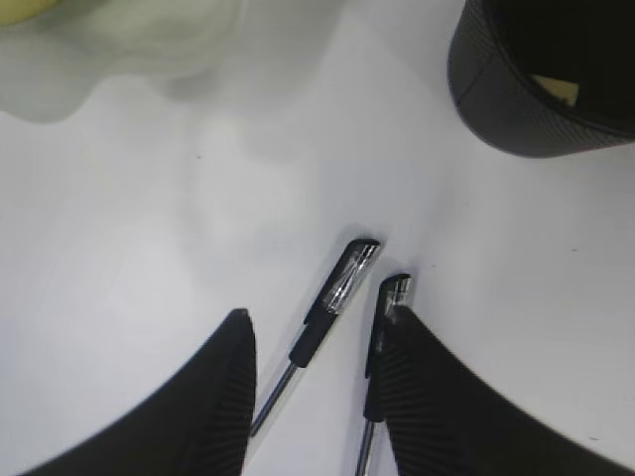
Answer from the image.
Q: camera to pixel column 580, row 226 distance pls
A: Roughly 212 millimetres.
Q: Distance of pixel column 184, row 342 relative to pixel column 61, row 291?
A: Roughly 74 millimetres.
Q: From this vantage point, how far off is pixel column 184, row 342?
A: Roughly 249 millimetres.
Q: What's the z-distance of pixel column 34, row 223 from the camera?
A: Roughly 263 millimetres.
Q: From where this photo was taken, how far away is pixel column 438, row 254?
A: Roughly 223 millimetres.
Q: How far into the scene is pixel column 61, row 291, counting from the camera?
A: Roughly 262 millimetres.
